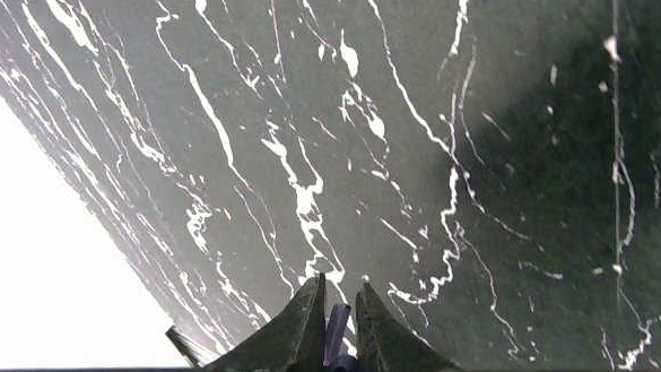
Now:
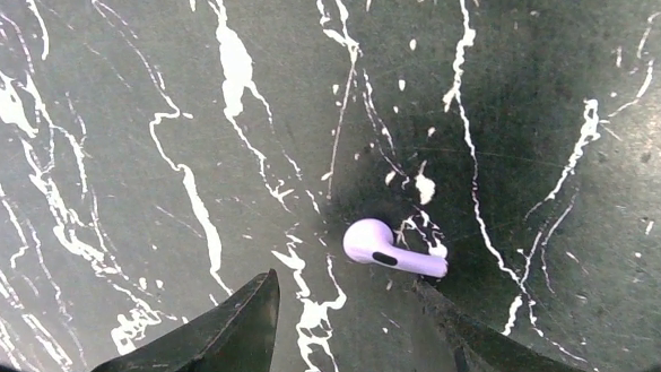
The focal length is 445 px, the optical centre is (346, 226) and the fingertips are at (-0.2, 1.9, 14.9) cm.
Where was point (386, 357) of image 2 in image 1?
[367, 240]
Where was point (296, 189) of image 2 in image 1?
[260, 75]
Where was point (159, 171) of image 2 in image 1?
[174, 73]
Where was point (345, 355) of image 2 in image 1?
[336, 239]
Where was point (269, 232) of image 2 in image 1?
[255, 121]
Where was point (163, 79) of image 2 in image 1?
out of view
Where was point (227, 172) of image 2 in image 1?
[213, 67]
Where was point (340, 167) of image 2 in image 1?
[284, 48]
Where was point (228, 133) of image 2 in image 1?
[204, 29]
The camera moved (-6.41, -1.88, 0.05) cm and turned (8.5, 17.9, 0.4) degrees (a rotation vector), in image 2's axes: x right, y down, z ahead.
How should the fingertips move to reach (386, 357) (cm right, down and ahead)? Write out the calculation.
Same point in image 1: (367, 240)
Lens distortion: small
Without the rotation = (367, 240) rotated by (-8.5, -17.9, -0.4) degrees = (224, 309)
Disparity in x = 224 - 386 = -162 px
Pixels from centre = 224 - 346 = -122 px
Depth = (focal length · move right - pixels from centre · move ahead) / disparity = (445 · (-6.41) - (-122) · 0.05) / (-162) = (-2852.45 - (-6.1)) / (-162) = -2846.35 / (-162) = 17.6 cm
Right of the camera = (x - centre x) · depth / focal length = (386 - 346) · 17.6 / 445 = 1.6 cm
Down from the camera = (y - centre y) · depth / focal length = (357 - 226) · 17.6 / 445 = 5.2 cm
From the fingertips = (right, down, depth) - fingertips = (1.6, 5.2, 17.6) - (-0.2, 1.9, 14.9) = (1.8, 3.3, 2.7) cm
Would closing now pinch that exact spot? no
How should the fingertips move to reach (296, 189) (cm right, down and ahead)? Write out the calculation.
Same point in image 1: (260, 75)
Lens distortion: small
Without the rotation = (260, 75) rotated by (-8.5, -17.9, -0.4) degrees = (107, 134)
Disparity in x = 107 - 296 = -189 px
Pixels from centre = 107 - 346 = -239 px
Depth = (focal length · move right - pixels from centre · move ahead) / disparity = (445 · (-6.41) - (-239) · 0.05) / (-189) = (-2852.45 - (-11.95)) / (-189) = -2840.5 / (-189) = 15.0 cm
Right of the camera = (x - centre x) · depth / focal length = (296 - 346) · 15.0 / 445 = -1.7 cm
Down from the camera = (y - centre y) · depth / focal length = (189 - 226) · 15.0 / 445 = -1.2 cm
From the fingertips = (right, down, depth) - fingertips = (-1.7, -1.2, 15.0) - (-0.2, 1.9, 14.9) = (-1.5, -3.1, 0.1) cm
Would closing now pinch that exact spot? no
